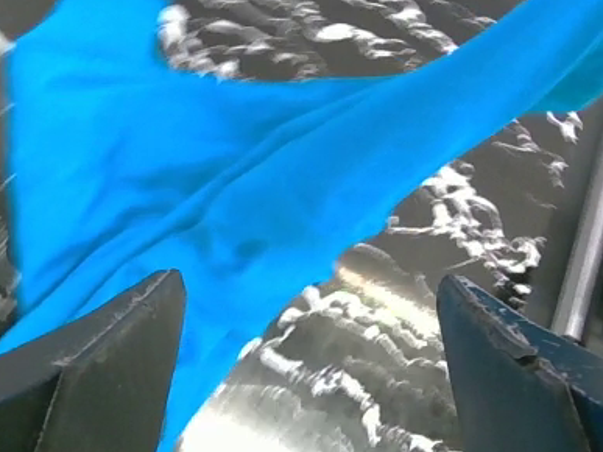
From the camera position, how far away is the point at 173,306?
0.140 metres

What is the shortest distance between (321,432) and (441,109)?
0.842 feet

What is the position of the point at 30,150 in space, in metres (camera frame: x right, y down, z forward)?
(-0.161, -0.045, 0.362)

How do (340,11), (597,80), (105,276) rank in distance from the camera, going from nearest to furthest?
(597,80) → (105,276) → (340,11)

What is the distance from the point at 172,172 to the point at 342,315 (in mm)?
148

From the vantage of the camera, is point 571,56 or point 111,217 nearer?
point 571,56

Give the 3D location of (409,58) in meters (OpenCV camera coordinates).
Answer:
(0.091, -0.143, 0.512)

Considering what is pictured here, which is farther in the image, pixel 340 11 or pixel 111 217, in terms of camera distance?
pixel 340 11

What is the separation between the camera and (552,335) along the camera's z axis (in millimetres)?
106

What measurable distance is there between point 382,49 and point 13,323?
346 millimetres

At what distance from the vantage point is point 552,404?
0.080 meters

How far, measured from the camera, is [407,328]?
427 mm

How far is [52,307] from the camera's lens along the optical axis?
332 mm

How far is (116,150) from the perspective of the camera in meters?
0.376

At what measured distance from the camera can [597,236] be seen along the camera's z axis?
0.504m

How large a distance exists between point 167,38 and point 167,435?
0.911 feet

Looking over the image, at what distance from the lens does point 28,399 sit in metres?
0.075

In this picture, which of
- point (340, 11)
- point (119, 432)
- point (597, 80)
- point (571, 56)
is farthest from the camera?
point (340, 11)

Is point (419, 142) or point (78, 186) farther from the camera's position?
point (78, 186)

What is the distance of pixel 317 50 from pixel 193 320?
0.248m

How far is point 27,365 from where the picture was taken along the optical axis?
0.293 ft

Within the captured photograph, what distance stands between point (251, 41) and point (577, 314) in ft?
1.090

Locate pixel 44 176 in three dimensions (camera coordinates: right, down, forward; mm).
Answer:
(-151, -29, 360)
